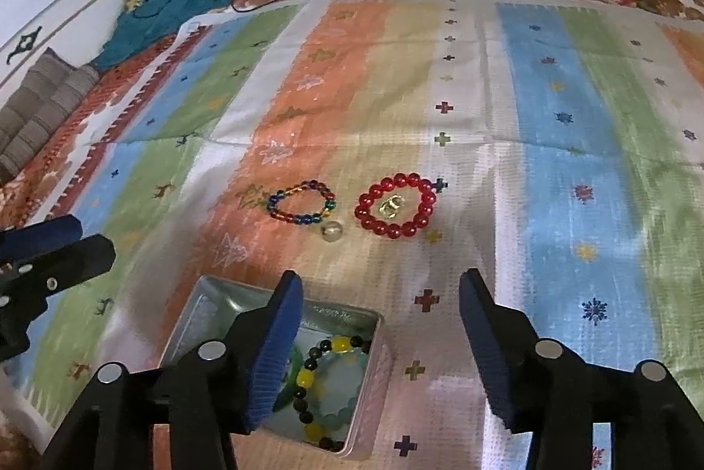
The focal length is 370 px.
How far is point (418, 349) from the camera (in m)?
0.252
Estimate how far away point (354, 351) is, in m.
0.250
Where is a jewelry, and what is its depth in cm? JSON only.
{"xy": [403, 180], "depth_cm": 35.4}
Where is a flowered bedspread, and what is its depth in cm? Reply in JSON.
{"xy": [614, 163], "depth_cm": 33.2}
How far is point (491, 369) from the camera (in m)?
0.086
